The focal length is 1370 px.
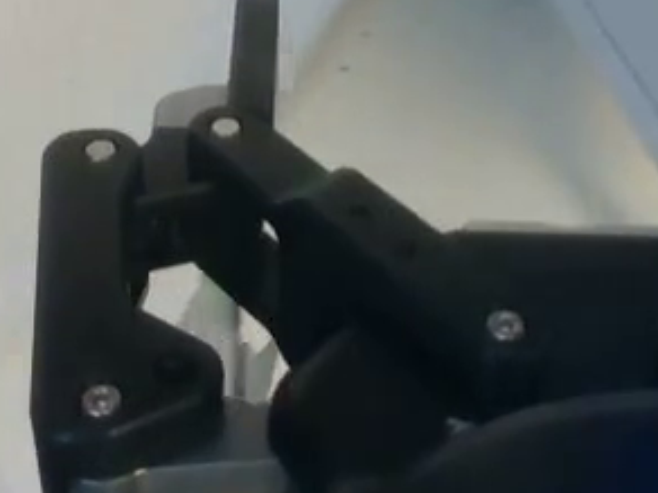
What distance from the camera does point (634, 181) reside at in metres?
0.74

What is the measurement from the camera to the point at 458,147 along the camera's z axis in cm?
69.5

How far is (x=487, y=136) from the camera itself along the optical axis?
694 millimetres

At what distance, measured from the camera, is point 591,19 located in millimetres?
524

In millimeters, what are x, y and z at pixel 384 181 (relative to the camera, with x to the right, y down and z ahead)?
(28, -34, 700)

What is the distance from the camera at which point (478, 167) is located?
0.71m

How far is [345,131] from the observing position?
671 millimetres

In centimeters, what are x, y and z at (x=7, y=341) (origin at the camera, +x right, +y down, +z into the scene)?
(-16.7, 4.9, 71.4)

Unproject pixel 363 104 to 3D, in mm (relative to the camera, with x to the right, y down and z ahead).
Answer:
(17, -69, 662)

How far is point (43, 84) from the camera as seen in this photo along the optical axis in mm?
612

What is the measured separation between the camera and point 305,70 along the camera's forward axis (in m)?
0.63

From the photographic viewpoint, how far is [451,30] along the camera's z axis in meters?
0.64
